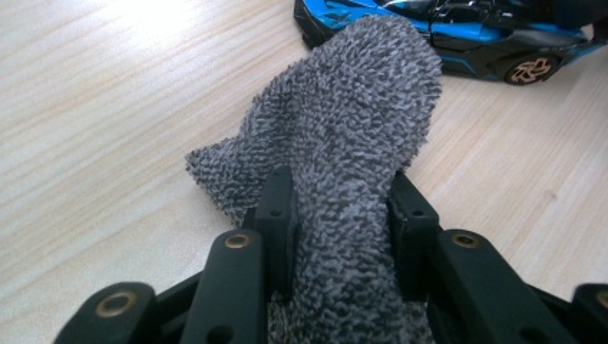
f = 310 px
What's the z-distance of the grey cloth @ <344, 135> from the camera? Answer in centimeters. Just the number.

8.1

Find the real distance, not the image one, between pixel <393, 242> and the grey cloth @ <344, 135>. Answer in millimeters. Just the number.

29

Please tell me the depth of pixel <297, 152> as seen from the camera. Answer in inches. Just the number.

3.5

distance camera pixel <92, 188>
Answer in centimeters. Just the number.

12.0

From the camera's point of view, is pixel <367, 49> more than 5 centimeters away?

Yes.

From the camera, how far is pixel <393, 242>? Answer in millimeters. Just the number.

74

